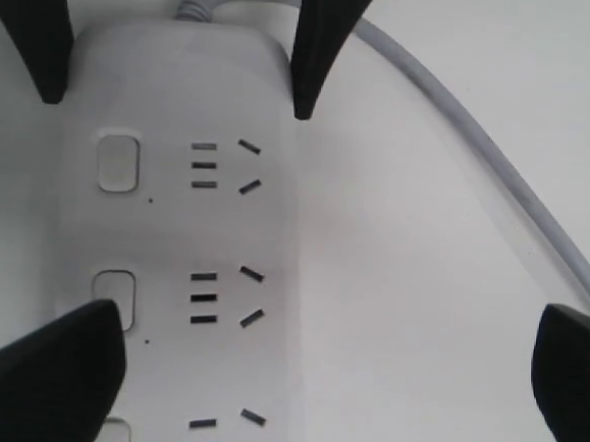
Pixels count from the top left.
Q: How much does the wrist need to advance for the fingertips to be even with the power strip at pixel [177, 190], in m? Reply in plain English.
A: The axial distance from the jaws to the power strip at pixel [177, 190] is 0.053 m.
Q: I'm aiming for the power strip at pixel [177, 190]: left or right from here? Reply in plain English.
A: To center on the power strip at pixel [177, 190], the arm must translate left.
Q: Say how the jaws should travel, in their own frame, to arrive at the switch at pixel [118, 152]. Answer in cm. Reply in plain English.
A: In the gripper's frame, the offset from the fingertips to the switch at pixel [118, 152] is 6.5 cm left, 4.0 cm up and 5.6 cm forward.
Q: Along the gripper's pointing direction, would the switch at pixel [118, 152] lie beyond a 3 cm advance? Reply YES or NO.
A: YES
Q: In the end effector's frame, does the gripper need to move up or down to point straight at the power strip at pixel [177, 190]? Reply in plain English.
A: To aim directly at the power strip at pixel [177, 190], the end effector must shift, in its own frame, up.
